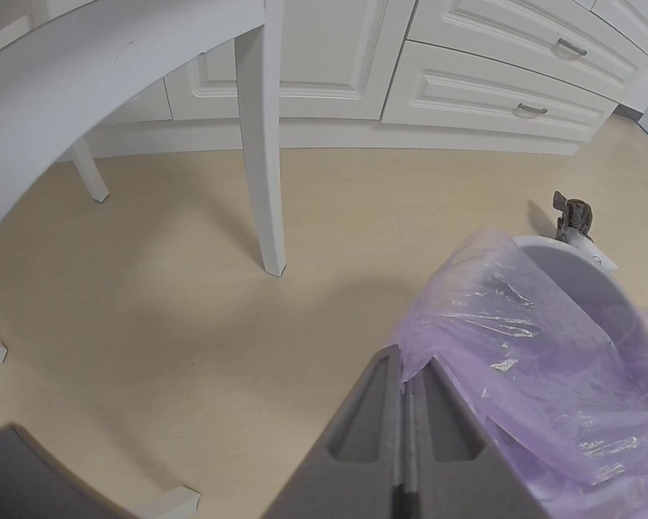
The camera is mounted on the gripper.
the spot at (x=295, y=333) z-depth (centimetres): 41
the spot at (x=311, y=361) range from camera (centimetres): 39
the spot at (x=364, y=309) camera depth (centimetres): 43
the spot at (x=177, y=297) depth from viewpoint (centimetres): 42
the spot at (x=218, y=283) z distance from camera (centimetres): 44
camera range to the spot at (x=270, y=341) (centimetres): 40
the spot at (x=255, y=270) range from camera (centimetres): 45
